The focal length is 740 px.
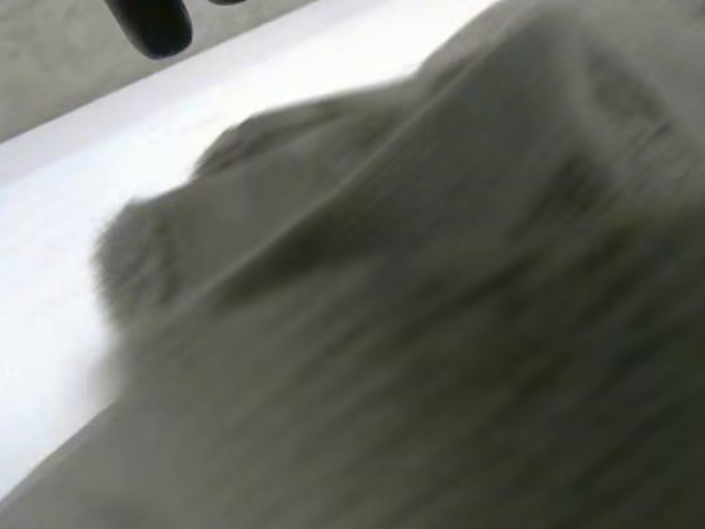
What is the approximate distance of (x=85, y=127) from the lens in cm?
54.0

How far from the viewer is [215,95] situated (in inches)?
19.26

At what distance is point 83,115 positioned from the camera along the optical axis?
0.581 meters

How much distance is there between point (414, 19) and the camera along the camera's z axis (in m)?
0.478

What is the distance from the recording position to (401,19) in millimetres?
493

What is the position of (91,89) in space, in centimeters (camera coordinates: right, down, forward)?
(-21.1, -14.4, 62.5)

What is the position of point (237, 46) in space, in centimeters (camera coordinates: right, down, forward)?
(-9.5, -18.5, 62.9)

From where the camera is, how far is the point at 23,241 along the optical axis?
351mm

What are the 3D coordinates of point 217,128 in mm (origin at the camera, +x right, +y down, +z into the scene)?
(-72, -74, 407)

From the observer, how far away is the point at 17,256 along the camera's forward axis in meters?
0.336

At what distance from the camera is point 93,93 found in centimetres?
62.6

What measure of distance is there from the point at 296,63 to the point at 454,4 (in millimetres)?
112

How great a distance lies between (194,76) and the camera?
0.571 meters
